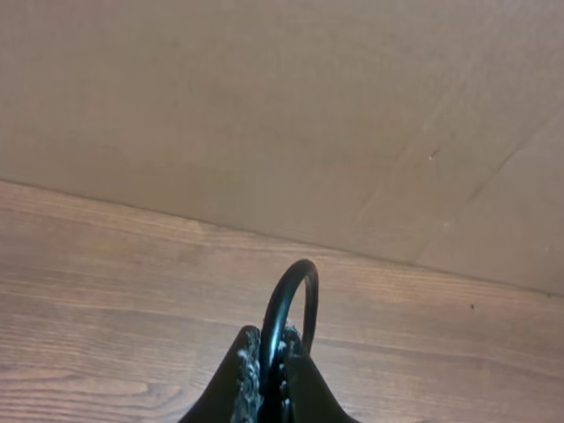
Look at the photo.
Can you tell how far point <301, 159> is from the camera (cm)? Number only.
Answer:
52.5
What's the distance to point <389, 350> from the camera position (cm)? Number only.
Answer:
56.4
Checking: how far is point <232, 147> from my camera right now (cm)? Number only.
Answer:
51.2
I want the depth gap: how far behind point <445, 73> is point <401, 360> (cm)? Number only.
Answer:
12.7
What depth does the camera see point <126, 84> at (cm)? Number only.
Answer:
44.7
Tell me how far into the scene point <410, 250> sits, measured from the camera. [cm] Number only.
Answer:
66.5
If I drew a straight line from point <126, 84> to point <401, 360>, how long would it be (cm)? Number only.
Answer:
52.6
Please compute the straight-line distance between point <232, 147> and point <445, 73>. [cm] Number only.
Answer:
27.3
